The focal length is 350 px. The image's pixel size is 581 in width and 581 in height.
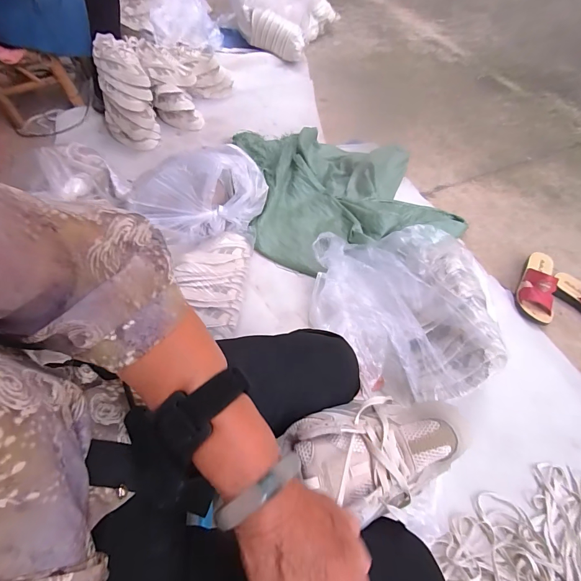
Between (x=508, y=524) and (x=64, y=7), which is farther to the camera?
(x=64, y=7)

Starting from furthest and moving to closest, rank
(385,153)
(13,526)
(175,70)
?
(175,70) → (385,153) → (13,526)

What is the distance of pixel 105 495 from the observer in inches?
9.72

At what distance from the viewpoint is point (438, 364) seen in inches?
27.95

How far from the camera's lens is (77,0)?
118.1 centimetres

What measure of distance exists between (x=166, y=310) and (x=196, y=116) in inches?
52.28

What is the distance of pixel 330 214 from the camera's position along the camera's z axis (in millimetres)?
1089

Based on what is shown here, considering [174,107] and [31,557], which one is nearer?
[31,557]

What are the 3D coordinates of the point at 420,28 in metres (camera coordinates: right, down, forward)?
(0.742, -1.496, 1.968)

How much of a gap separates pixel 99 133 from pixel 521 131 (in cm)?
173.8

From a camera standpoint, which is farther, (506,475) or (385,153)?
(385,153)

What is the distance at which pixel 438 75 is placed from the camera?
1.635 m

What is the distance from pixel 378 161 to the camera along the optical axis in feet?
3.698

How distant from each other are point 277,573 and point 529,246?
1.167 m

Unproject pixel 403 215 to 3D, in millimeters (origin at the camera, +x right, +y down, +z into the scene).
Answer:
(345, -230, 1053)

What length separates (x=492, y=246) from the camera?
1.054 m

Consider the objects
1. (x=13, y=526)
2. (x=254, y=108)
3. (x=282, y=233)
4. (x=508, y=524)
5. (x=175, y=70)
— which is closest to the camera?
(x=13, y=526)

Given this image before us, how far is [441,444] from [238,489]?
0.234 metres

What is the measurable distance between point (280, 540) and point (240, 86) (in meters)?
1.670

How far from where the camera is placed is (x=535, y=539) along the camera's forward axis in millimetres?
640

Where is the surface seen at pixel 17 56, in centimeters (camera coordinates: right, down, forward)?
(-96.0, -82.1, 121.2)

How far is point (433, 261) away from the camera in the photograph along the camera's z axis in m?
0.832

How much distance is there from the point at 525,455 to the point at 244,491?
30.34 inches
